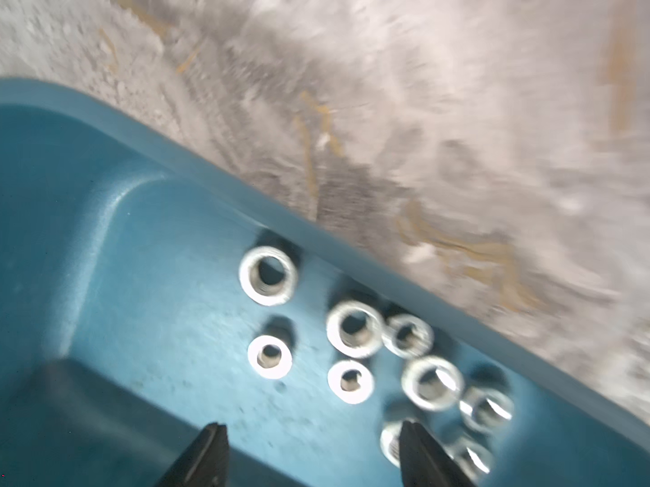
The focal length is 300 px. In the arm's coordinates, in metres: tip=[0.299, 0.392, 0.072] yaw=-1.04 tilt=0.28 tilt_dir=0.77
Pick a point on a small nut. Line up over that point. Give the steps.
Small nut: pixel (407, 336)
Where the gripper would land: (326, 355)
Error right in the image ≈ 0.038 m
Error up in the image ≈ 0.011 m
Image right, in the arm's axes = (cos(yaw), sin(yaw)) = (cos(-1.04), sin(-1.04)) = (0.506, -0.862)
Image up, in the arm's axes = (-sin(yaw), cos(yaw)) = (0.862, 0.506)
Move = error right × image right + error up × image up = 0.038 × (0.506, -0.862) + 0.011 × (0.862, 0.506) = (0.029, -0.027) m
Goal = tip + move = (0.299, 0.392) + (0.029, -0.027) = (0.328, 0.365) m
Length of the move = √(0.029² + (-0.027)²) = 0.040 m
Already lined up (within 0.02 m)? 0.040 ≥ 0.02, so no
